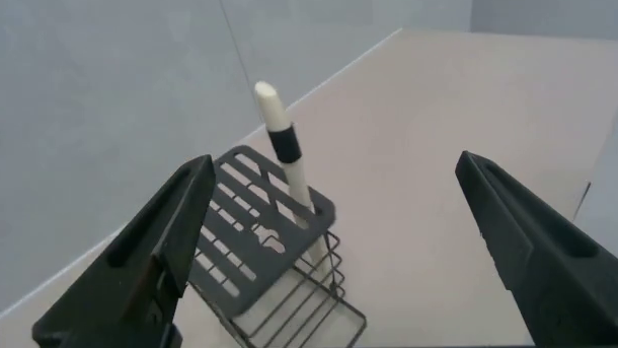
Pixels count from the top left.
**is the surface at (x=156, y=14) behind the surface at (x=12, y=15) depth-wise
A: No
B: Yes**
B

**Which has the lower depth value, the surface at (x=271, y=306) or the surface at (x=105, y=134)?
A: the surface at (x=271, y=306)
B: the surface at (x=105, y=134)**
A

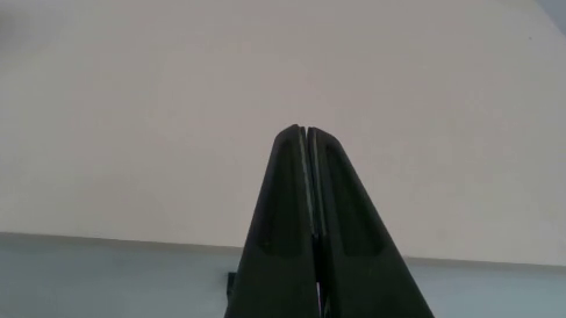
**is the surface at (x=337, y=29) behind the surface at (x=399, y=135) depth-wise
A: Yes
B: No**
A

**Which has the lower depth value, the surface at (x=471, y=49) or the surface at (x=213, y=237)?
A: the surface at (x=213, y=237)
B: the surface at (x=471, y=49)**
A

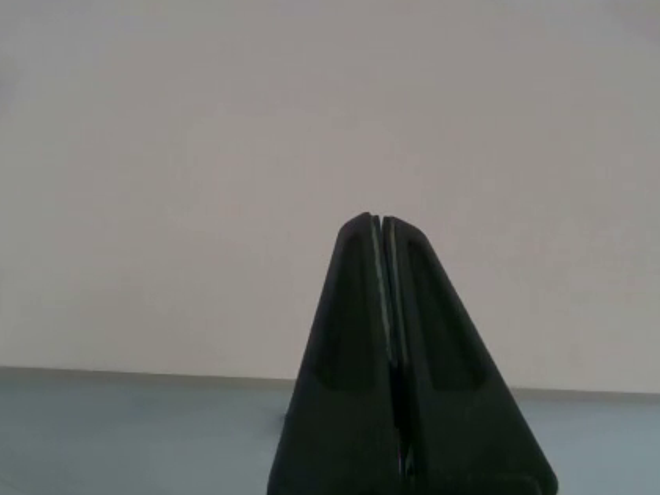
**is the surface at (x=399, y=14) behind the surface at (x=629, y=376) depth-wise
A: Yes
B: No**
A

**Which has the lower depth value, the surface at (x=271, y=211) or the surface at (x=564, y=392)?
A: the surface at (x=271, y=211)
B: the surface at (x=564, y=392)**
B

